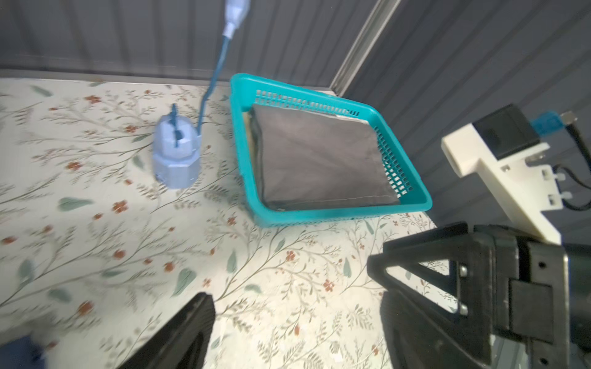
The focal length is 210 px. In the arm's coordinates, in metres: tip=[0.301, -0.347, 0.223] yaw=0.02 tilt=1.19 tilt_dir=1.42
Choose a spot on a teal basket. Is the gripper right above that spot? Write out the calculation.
Teal basket: at (253, 90)
Where the gripper would land: (228, 339)
Gap right in the image ≈ -0.035 m, ignoring height (the point only appears right of the landing spot because of the viewpoint)
Gap up in the image ≈ 0.337 m
Image right, in the arm's axes = (cos(yaw), sin(yaw)) = (cos(0.02), sin(0.02)) = (1.000, 0.020)
Image up, in the arm's axes = (-sin(yaw), cos(yaw)) = (-0.020, 1.000)
Move = gap right × image right + gap up × image up = -0.035 × (1.000, 0.020) + 0.337 × (-0.020, 1.000) = (-0.042, 0.336) m
Goal = tip + move = (0.301, -0.347) + (-0.042, 0.336) = (0.259, -0.011) m
Distance to move = √((-0.042)² + 0.336²) = 0.339 m
Lined up (within 0.02 m)? 0.339 ≥ 0.02, so no
